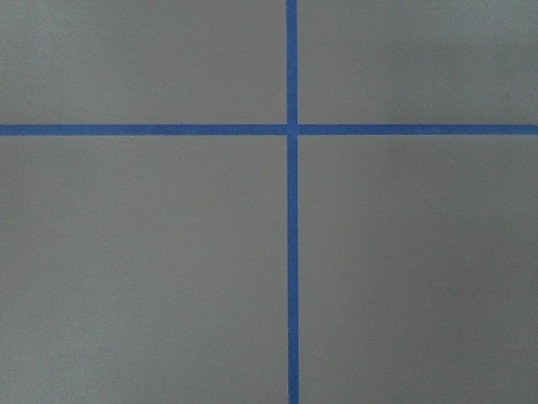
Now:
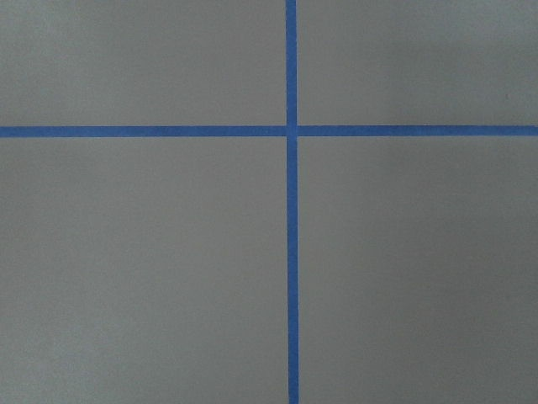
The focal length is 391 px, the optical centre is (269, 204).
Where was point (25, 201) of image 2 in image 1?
[25, 199]
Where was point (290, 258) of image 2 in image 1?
[290, 257]
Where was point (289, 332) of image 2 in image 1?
[289, 330]
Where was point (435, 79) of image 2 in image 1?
[435, 78]
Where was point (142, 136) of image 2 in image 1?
[142, 135]
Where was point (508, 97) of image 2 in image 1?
[508, 96]
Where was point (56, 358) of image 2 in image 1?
[56, 356]
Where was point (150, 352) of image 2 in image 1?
[150, 350]
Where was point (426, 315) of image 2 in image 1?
[426, 313]
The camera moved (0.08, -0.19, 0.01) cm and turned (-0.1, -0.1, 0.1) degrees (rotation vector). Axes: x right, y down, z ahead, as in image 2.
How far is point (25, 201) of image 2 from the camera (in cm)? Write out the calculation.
In image 1: (25, 199)
Lens distortion: small
Without the rotation = (25, 199) rotated by (0.1, 0.1, -0.1) degrees = (26, 199)
Shift in y = 199 − 201 = -2 px, too small to triangulate
Estimated depth ≈ 36.0 cm
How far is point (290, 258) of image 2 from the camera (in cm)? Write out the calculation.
In image 1: (290, 257)
Lens distortion: small
Without the rotation = (290, 257) rotated by (0.1, 0.1, -0.1) degrees = (291, 256)
Shift in y = 256 − 258 = -2 px, too small to triangulate
Estimated depth ≈ 36.9 cm
